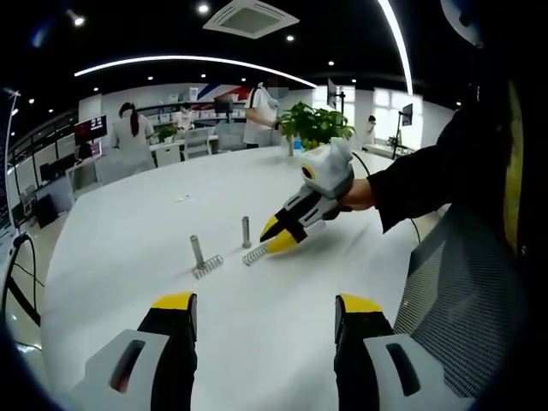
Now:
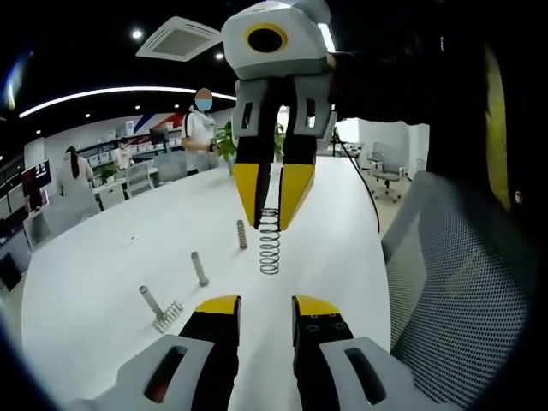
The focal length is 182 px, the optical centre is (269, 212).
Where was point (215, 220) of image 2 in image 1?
[268, 194]
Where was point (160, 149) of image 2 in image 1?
[223, 118]
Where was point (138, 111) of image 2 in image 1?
[203, 80]
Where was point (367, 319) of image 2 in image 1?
hidden
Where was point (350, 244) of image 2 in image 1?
[383, 245]
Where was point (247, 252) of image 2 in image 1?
hidden
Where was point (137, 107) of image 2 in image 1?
[202, 75]
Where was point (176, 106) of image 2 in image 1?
[243, 80]
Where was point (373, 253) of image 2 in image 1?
[401, 259]
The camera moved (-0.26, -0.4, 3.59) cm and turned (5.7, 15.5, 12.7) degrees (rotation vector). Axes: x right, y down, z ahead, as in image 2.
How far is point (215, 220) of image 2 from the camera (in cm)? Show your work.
Match in image 1: (268, 194)
Lens distortion: small
Without the rotation = (268, 194) rotated by (-5.7, -15.5, -12.7) degrees = (216, 218)
Parallax in y = 218 - 220 = -2 px, too small to triangulate
Depth by eye ≈ 48.5 cm
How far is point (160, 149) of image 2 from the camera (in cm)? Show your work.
Match in image 1: (223, 118)
Lens distortion: too large to triangulate
Depth by eye ≈ 423.8 cm
